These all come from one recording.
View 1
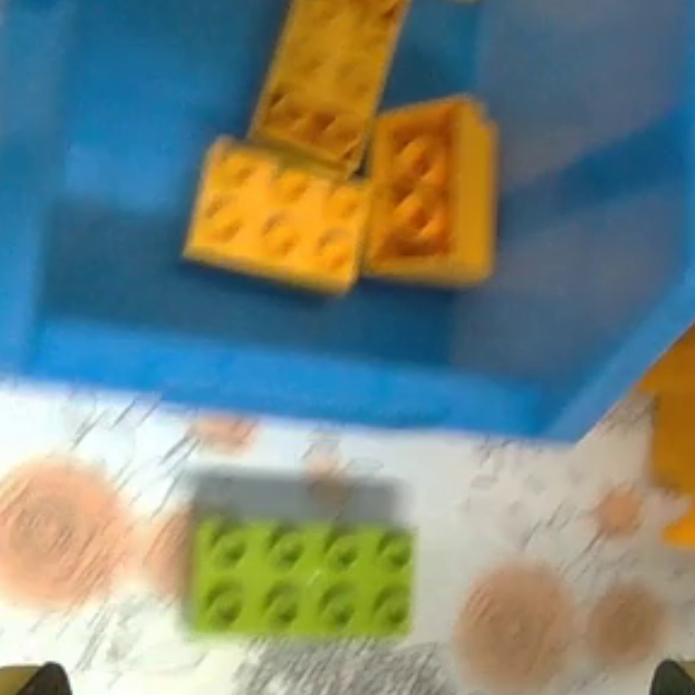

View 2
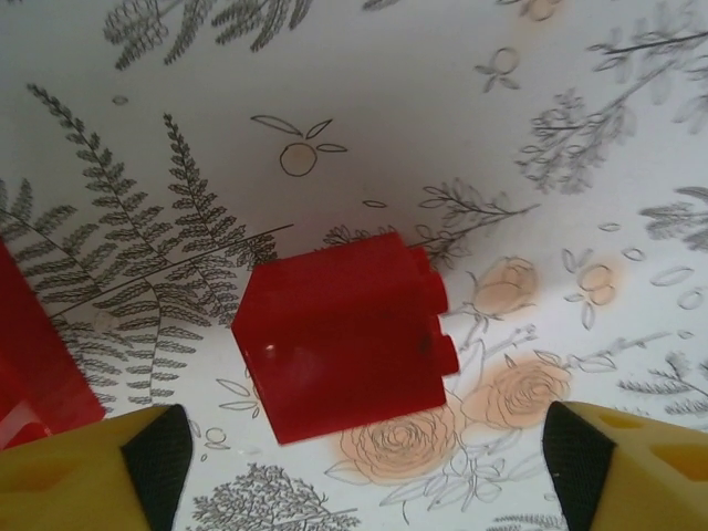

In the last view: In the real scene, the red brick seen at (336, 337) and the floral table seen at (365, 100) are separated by 2 inches, point to point.
